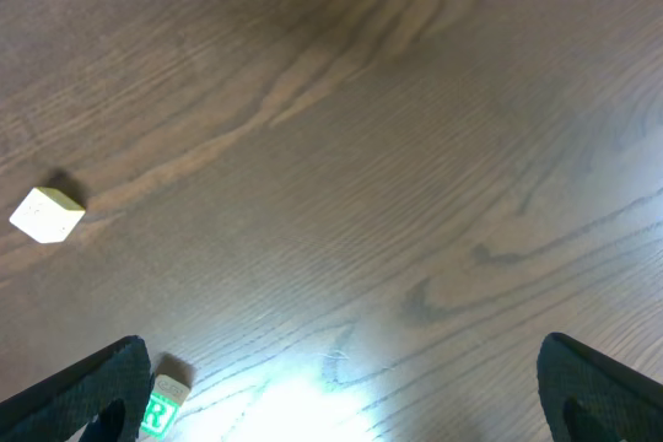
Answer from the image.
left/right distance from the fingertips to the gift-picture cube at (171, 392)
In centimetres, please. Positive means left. 13.2
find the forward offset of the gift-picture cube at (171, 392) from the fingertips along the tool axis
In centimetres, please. 15.4
